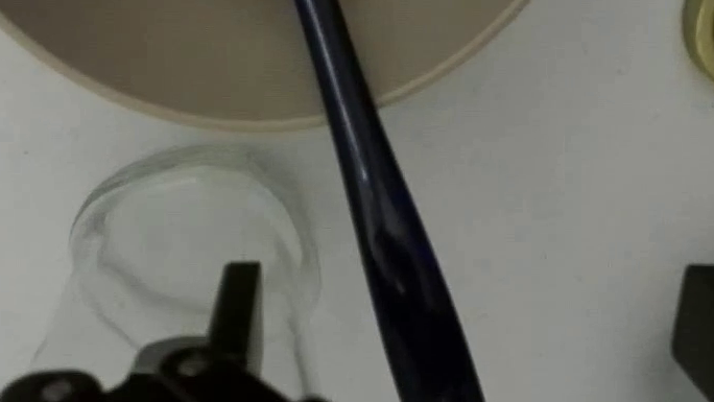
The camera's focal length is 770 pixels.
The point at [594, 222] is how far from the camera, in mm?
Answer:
301 mm.
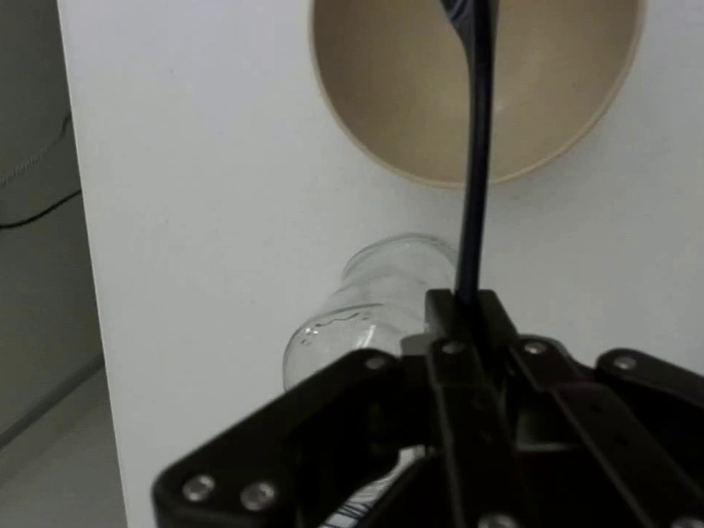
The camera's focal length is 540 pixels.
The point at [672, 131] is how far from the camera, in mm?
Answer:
301 mm.
